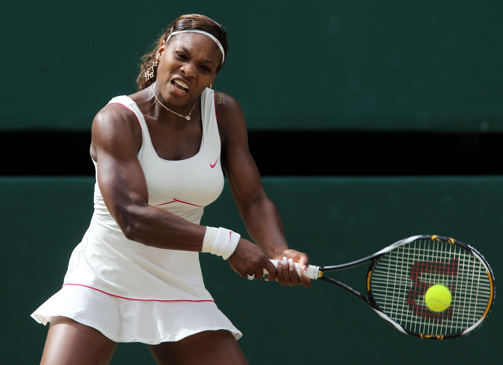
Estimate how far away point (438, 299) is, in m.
15.378
